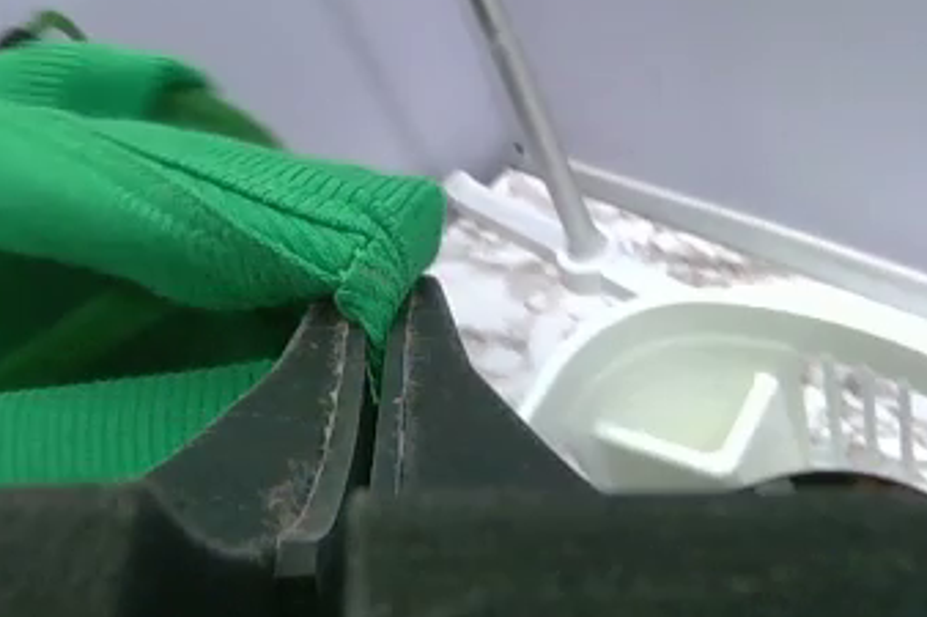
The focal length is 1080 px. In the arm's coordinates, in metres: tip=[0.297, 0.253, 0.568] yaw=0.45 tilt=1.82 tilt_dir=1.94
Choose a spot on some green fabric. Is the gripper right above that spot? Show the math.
Green fabric: pixel (146, 261)
Spot straight below the gripper: (388, 301)
Gap right in the picture ≈ -0.027 m
Gap up in the picture ≈ -0.001 m
Picture right, in the arm's axes = (cos(yaw), sin(yaw)) = (cos(0.45), sin(0.45)) = (0.900, 0.435)
Picture up, in the arm's axes = (-sin(yaw), cos(yaw)) = (-0.435, 0.900)
Move = gap right * picture right + gap up * picture up = -0.027 * (0.900, 0.435) + (-0.001) * (-0.435, 0.900) = (-0.024, -0.013) m
Target = tip + move = (0.297, 0.253) + (-0.024, -0.013) = (0.273, 0.240) m
Length of the move = sqrt((-0.024)^2 + (-0.013)^2) = 0.027 m
Lined up (within 0.02 m)? 0.027 >= 0.02, so no
